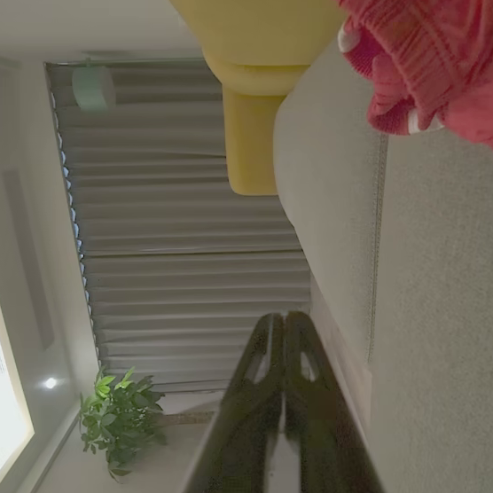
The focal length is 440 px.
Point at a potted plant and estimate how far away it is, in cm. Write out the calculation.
Pixel: (119, 417)
Edges: (79, 426), (161, 418)
Span in pixels = sqrt((161 - 79)**2 + (426 - 418)**2) = 82 px
Physical span ~ 63.1 cm
Depth = focal length * physical span / span in pixels = 440 * 63.1 / 82 = 338.6 cm
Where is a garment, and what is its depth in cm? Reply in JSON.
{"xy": [484, 35], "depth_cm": 13.6}
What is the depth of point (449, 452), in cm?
25.4
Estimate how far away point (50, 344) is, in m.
3.85
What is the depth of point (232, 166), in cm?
279.4
